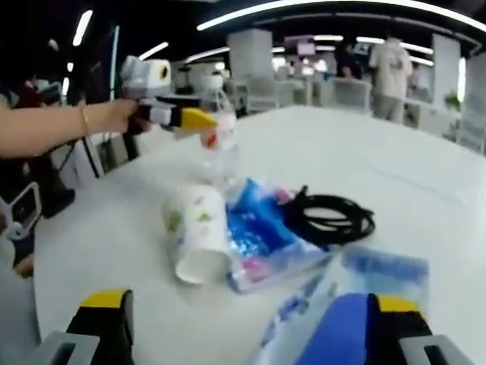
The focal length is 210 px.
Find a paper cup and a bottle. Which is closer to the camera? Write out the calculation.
Paper cup: pixel (194, 221), depth ≈ 18.6 cm
Bottle: pixel (219, 141), depth ≈ 31.5 cm
Comparison: 18.6 < 31.5
Closer to the camera: paper cup
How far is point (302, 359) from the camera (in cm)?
11.7
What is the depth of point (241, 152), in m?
0.475
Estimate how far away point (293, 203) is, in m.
0.269
